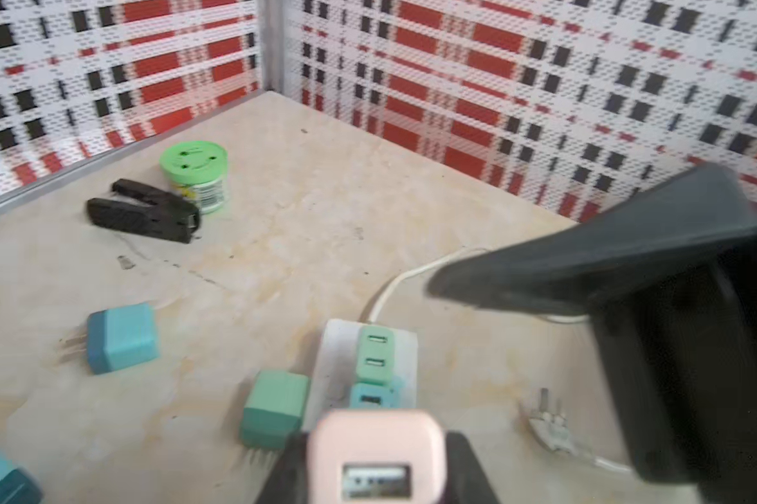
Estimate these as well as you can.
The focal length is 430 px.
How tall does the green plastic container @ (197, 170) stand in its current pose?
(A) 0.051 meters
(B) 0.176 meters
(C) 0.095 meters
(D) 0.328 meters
A
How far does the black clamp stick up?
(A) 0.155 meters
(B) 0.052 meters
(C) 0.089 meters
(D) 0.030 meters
D
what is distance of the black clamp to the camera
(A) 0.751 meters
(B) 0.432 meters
B
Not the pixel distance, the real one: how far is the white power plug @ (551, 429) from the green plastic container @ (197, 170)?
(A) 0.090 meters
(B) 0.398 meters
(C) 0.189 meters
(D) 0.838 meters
B
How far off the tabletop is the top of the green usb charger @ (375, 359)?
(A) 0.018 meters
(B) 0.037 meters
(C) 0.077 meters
C
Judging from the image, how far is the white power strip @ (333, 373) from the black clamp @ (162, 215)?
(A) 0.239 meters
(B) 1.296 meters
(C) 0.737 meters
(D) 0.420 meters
A
